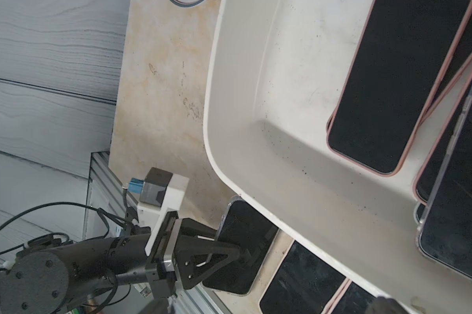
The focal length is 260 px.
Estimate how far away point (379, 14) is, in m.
0.22
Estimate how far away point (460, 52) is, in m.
0.20
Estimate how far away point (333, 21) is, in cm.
28.0
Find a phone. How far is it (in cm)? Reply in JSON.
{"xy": [419, 14], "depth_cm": 20.0}
